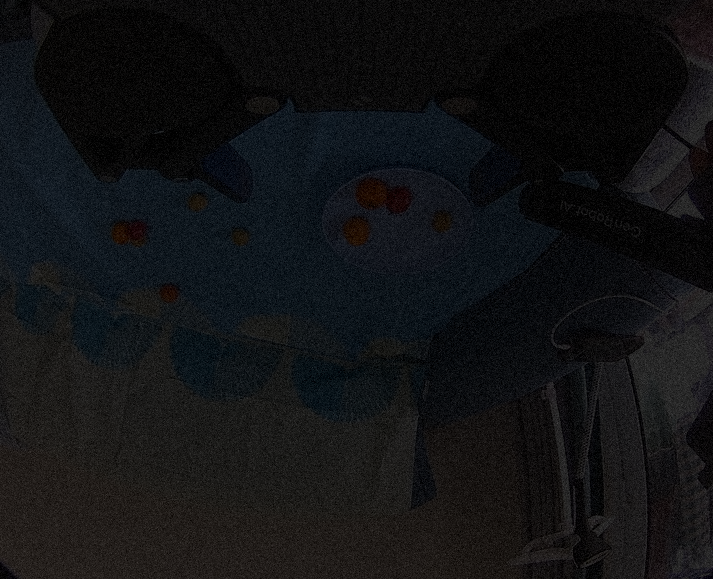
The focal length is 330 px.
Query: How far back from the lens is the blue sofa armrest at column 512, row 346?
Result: The blue sofa armrest at column 512, row 346 has a depth from the camera of 50.3 cm.
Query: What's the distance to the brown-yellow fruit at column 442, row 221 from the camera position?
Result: From the lens, the brown-yellow fruit at column 442, row 221 is about 41.3 cm away.
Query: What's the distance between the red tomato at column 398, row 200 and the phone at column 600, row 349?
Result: The red tomato at column 398, row 200 and the phone at column 600, row 349 sit about 36.5 cm from each other.
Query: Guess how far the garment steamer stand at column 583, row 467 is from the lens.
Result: The garment steamer stand at column 583, row 467 lies at roughly 62.2 cm from the camera.
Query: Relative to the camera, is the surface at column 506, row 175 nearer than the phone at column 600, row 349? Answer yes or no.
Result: yes
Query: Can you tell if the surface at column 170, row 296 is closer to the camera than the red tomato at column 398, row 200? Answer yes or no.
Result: no
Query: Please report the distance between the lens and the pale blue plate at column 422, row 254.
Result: The camera is separated from the pale blue plate at column 422, row 254 by 48.4 cm.
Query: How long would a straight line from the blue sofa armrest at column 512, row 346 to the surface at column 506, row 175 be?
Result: The distance separating the blue sofa armrest at column 512, row 346 and the surface at column 506, row 175 is roughly 47.7 cm.
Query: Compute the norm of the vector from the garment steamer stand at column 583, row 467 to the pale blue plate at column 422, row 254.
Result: The real-world distance between the garment steamer stand at column 583, row 467 and the pale blue plate at column 422, row 254 is approximately 72.9 cm.
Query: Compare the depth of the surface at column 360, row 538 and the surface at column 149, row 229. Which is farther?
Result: Out of the surface at column 360, row 538 and the surface at column 149, row 229, the one further from the camera is the surface at column 360, row 538.
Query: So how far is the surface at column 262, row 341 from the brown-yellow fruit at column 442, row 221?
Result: In the real scene, the surface at column 262, row 341 and the brown-yellow fruit at column 442, row 221 are separated by 50.2 cm, point to point.
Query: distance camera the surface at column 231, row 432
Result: The depth of the surface at column 231, row 432 is 64.1 cm.
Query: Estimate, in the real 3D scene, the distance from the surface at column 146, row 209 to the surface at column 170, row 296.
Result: The distance separating the surface at column 146, row 209 and the surface at column 170, row 296 is roughly 20.8 cm.
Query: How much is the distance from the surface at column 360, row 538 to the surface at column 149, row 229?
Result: The estimated distance from the surface at column 149, row 229 to the surface at column 360, row 538 is 87.7 cm.
